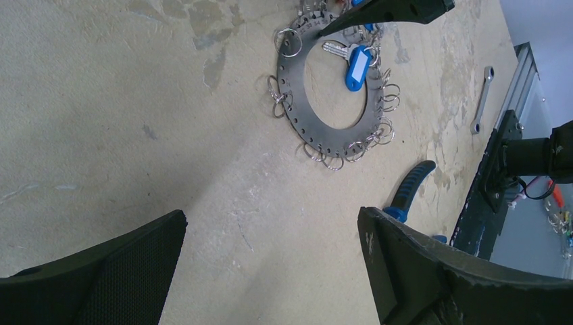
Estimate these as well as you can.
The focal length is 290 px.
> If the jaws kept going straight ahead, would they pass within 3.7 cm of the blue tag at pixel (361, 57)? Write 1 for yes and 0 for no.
0
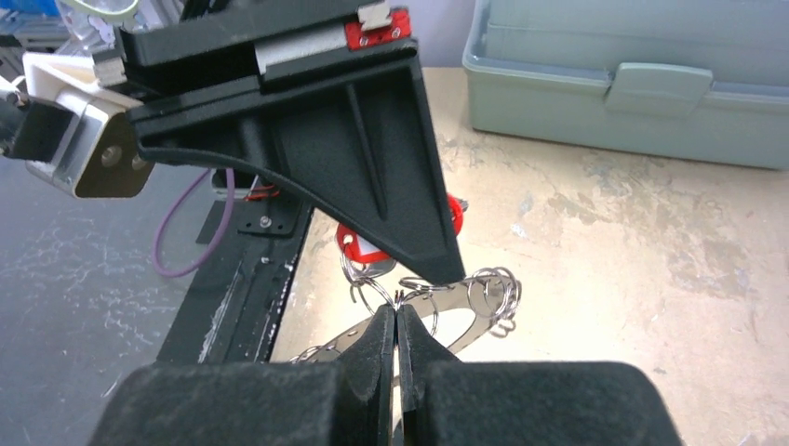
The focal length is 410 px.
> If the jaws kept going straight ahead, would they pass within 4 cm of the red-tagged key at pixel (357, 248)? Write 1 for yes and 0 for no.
1
